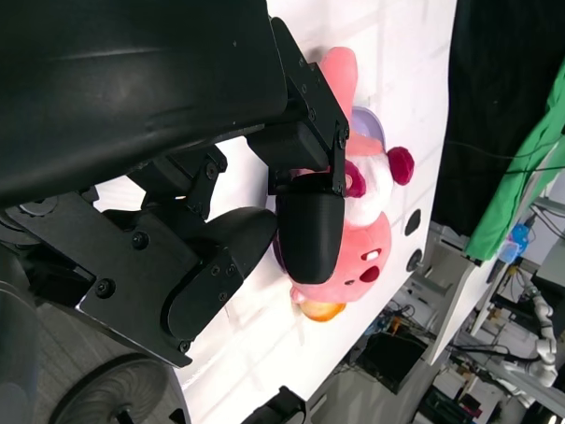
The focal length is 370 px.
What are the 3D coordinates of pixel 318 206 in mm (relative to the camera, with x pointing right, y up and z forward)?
(14, 2, 139)

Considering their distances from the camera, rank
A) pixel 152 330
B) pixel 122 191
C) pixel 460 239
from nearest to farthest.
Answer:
1. pixel 152 330
2. pixel 122 191
3. pixel 460 239

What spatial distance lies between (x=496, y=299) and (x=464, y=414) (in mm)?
2916

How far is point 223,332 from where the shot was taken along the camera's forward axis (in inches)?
16.26

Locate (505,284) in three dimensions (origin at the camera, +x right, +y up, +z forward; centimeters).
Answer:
(158.3, -51.4, 256.2)

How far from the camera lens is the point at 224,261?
108 mm

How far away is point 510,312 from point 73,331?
8.562 ft

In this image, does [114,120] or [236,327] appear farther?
[236,327]

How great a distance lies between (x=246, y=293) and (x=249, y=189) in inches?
5.21

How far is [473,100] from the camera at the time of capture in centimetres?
81.8

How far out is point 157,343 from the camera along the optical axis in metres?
0.090

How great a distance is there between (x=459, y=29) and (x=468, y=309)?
108.8cm

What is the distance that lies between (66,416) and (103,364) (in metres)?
0.159

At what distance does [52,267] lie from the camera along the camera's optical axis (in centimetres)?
7.8

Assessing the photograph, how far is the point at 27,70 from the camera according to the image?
0.176 ft

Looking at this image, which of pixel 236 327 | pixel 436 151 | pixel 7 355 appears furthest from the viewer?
pixel 436 151

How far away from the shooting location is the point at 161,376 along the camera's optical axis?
1336 mm

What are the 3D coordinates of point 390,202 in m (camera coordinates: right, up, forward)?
(0.177, 0.016, 0.600)

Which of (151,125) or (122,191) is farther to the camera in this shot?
(122,191)

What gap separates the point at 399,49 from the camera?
0.430m

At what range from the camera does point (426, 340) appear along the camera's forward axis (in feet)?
7.918

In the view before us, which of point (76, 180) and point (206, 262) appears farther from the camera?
point (206, 262)
